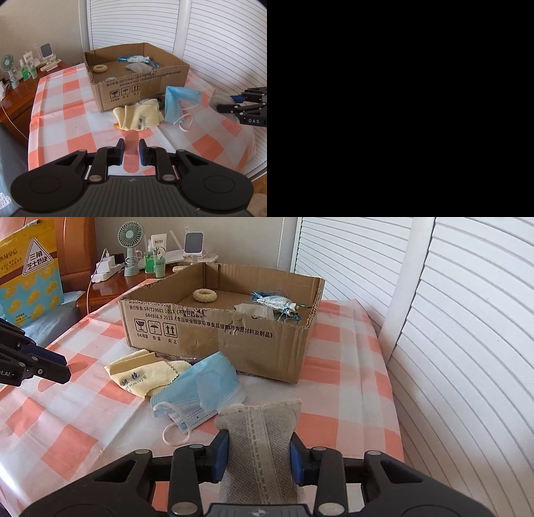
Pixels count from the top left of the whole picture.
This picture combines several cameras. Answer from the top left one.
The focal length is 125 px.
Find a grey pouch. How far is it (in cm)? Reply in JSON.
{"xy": [137, 68], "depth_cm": 35.7}
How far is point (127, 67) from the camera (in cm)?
37.5
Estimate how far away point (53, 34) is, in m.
0.653
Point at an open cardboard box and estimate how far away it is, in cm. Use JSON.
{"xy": [138, 88], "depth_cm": 27.1}
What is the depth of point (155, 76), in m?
0.268
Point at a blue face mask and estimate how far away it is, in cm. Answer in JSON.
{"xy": [178, 103], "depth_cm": 26.7}
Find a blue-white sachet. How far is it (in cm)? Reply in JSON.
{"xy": [136, 58], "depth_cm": 41.1}
